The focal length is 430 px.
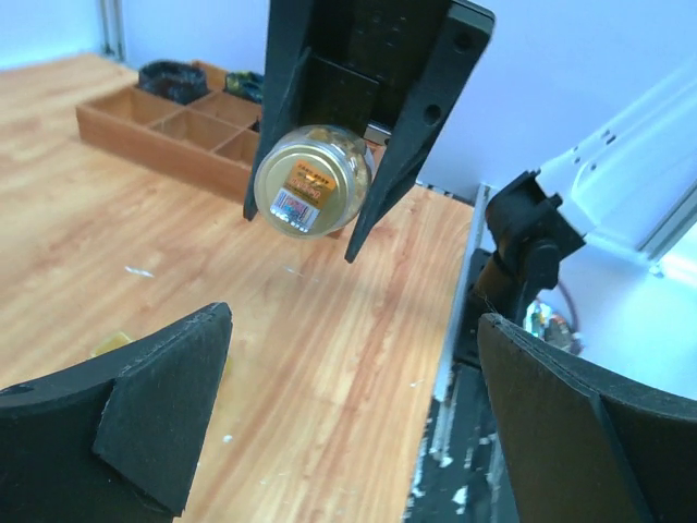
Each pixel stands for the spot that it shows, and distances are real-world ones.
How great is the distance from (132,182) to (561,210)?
0.460 m

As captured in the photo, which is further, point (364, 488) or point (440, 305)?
point (440, 305)

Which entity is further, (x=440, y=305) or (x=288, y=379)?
(x=440, y=305)

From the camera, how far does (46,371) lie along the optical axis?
1.006 ft

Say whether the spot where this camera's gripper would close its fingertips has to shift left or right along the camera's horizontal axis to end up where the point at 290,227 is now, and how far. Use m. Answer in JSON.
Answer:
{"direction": "left", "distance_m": 0.026}

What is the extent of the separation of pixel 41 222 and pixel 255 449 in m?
0.311

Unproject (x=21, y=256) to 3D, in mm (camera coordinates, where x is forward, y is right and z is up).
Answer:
(375, -298, 8)

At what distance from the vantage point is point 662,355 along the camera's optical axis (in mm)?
511

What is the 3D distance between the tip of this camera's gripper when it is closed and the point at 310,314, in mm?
270

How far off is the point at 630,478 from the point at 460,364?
360mm

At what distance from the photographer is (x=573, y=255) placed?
637mm

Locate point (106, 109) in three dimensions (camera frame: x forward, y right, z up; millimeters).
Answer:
(533, -316, 197)

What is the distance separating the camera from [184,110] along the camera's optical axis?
1.818 feet

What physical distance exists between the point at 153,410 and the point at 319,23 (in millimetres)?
192

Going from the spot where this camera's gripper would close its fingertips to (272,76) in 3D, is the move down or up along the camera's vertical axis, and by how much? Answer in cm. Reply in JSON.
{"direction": "up", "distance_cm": 10.7}

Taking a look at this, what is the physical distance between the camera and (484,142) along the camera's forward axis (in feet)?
2.284

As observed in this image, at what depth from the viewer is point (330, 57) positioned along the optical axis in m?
0.222

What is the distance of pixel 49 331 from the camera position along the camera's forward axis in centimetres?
33.0

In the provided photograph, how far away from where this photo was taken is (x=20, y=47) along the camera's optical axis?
0.649 m

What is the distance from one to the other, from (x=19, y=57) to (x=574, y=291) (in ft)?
2.927

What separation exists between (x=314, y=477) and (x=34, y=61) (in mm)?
759

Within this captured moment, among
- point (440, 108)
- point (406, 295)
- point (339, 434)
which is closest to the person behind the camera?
point (440, 108)

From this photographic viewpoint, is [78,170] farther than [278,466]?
Yes

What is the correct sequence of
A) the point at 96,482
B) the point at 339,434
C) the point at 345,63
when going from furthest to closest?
1. the point at 339,434
2. the point at 345,63
3. the point at 96,482

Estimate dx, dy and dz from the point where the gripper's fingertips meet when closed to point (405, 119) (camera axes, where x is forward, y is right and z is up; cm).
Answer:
(5.1, 2.5, 8.7)

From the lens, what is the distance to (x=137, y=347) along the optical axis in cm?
10.1

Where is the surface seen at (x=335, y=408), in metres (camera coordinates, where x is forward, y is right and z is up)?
(0.346, -0.016, -0.116)
